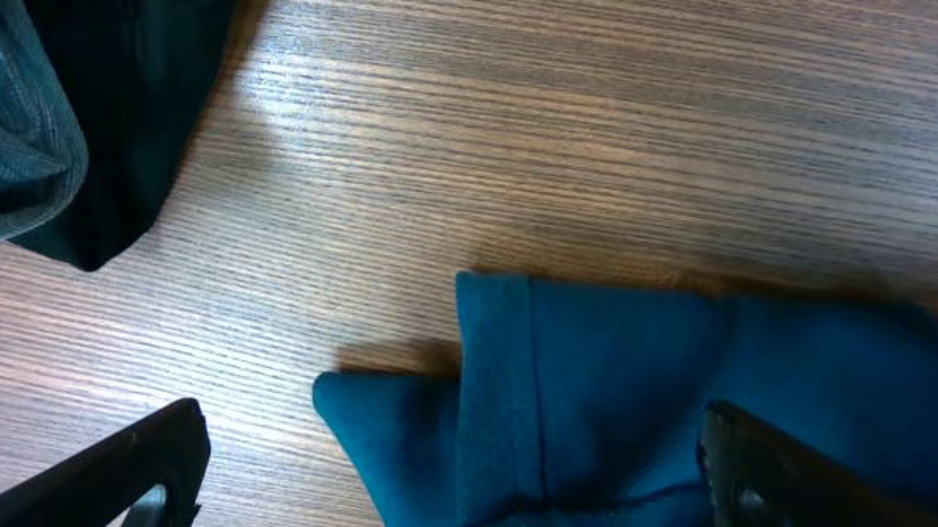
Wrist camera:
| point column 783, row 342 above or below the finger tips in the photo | above |
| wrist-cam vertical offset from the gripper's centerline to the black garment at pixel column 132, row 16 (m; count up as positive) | +0.068 |
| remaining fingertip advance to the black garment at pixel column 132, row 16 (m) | 0.065 |
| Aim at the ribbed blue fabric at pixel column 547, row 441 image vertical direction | down |
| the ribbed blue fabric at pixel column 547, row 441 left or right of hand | right |
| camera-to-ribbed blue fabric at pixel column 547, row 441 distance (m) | 0.139 |
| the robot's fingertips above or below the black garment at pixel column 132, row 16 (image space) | below |
